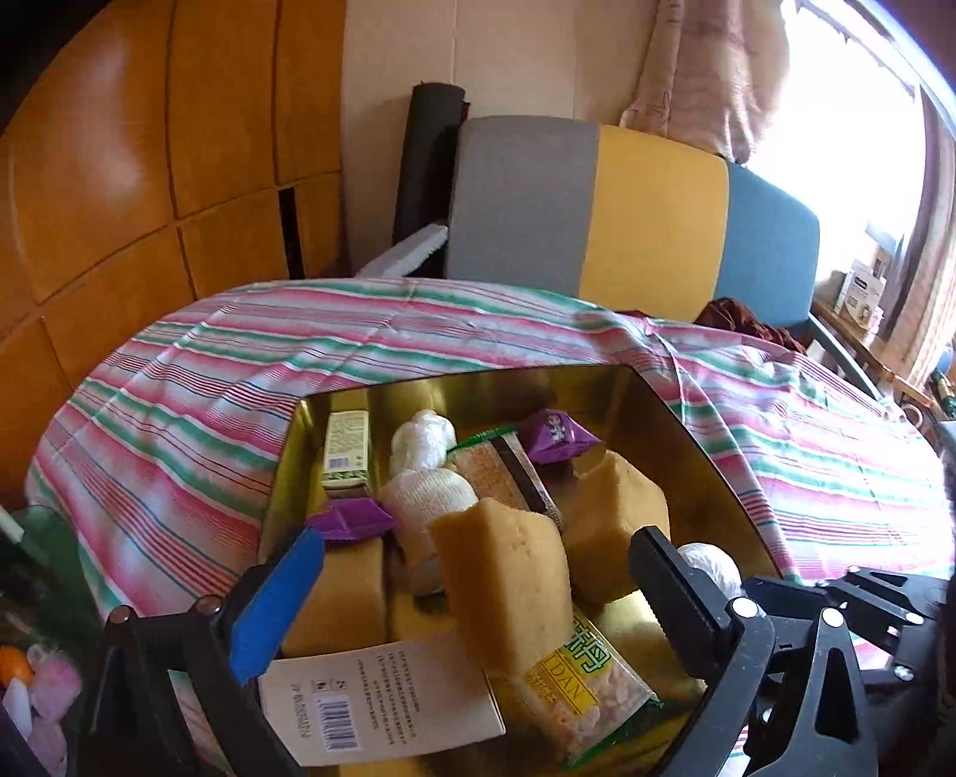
> Calling sorted(objects, key=lambda o: o.y) on pixel coordinates with y pointing down, which is first, the yellow sponge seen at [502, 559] or the purple snack packet seen at [549, 435]?
The purple snack packet.
> A robot reported the purple snack packet seen at [549, 435] as the more distant object compared with the yellow sponge. Was that report accurate?
Yes.
